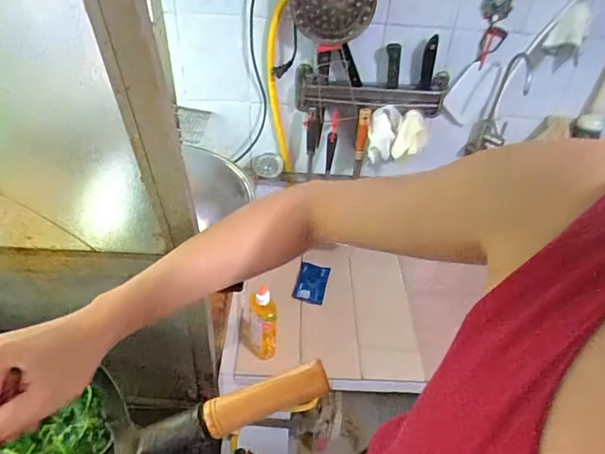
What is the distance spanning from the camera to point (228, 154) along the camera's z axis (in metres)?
1.146

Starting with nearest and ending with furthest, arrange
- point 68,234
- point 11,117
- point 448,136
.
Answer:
point 68,234 → point 11,117 → point 448,136

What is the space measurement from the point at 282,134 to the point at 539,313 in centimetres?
95.7

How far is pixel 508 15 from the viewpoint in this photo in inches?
37.29

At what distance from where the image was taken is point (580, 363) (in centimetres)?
20.8

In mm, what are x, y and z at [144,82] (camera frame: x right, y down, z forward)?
(-127, -116, 373)

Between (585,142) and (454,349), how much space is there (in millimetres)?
139

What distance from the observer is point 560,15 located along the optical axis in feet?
3.059

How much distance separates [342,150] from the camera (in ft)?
3.776

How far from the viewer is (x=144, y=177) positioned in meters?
0.451

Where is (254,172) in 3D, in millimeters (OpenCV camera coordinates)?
(-122, -140, 1177)

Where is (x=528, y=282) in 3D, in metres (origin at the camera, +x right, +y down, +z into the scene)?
(0.118, 0.029, 0.243)

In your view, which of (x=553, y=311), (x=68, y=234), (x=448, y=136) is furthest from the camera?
(x=448, y=136)

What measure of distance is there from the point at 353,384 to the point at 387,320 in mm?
176

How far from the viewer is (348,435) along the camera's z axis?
1.705 m

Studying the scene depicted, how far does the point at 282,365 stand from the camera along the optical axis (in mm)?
1245

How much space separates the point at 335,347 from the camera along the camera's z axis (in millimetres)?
1224

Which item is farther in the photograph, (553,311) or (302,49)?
(302,49)

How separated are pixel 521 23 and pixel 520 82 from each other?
0.125 meters

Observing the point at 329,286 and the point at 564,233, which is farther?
the point at 329,286

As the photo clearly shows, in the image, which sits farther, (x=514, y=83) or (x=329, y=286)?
(x=329, y=286)

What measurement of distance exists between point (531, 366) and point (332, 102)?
0.911 metres

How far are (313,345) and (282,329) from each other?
0.094 metres
